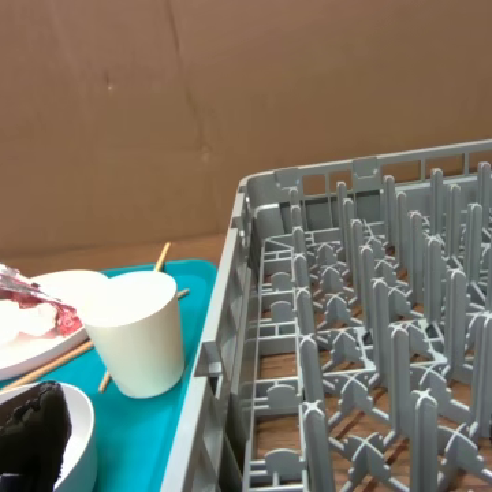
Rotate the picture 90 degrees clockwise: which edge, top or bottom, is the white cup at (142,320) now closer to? top
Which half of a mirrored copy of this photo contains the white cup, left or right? right
